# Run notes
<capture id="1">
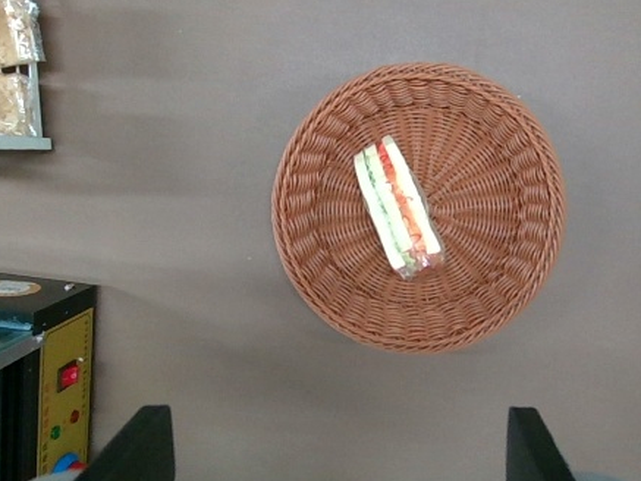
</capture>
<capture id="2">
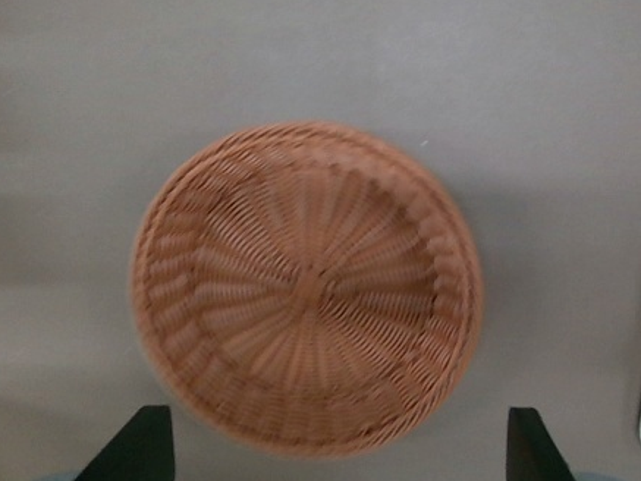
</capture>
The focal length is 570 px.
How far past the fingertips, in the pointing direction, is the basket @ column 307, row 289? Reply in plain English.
The basket @ column 307, row 289 is 35.0cm ahead.
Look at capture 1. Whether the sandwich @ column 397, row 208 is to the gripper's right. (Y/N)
Y
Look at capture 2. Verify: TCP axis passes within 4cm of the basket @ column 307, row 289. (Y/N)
N
